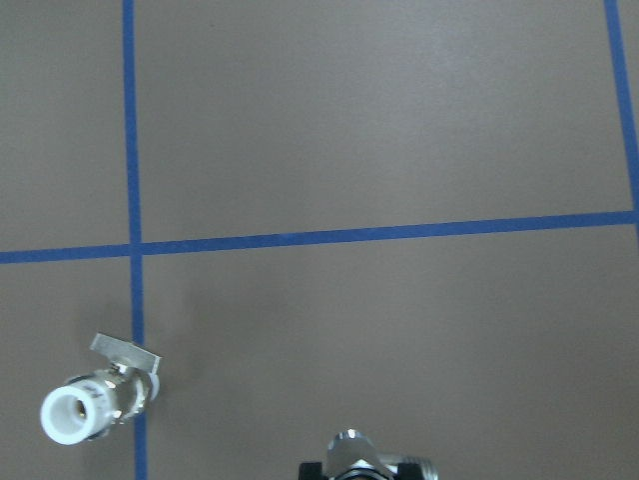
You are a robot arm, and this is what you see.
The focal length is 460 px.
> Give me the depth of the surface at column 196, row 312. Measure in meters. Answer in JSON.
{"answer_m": 0.367}
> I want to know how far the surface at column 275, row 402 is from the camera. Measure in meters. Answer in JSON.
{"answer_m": 0.355}
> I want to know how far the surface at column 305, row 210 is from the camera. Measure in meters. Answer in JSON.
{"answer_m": 0.368}
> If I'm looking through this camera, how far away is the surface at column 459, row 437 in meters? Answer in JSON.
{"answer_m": 0.341}
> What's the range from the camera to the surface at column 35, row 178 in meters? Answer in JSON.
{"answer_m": 0.391}
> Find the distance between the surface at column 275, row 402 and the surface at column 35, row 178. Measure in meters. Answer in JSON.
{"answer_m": 0.275}
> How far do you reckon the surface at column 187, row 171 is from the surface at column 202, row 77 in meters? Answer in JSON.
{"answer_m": 0.081}
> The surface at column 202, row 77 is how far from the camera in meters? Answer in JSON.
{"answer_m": 0.388}
